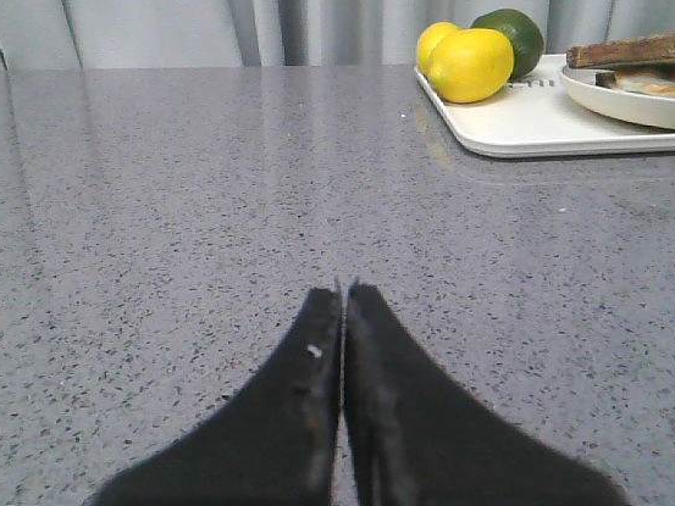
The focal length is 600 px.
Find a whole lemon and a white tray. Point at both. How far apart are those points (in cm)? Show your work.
Whole lemon: pixel (472, 61), depth ~ 50.1 cm
White tray: pixel (529, 118), depth ~ 48.7 cm
Offset across the image ~ 6.5 cm
Depth offset = 50.1 - 48.7 = 1.4 cm
Straight-line distance = sqrt(offset across the image**2 + depth offset**2) = sqrt(6.5**2 + 1.4**2) = 6.6 cm
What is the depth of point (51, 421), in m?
0.206
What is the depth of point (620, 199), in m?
0.347
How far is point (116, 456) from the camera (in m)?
0.192
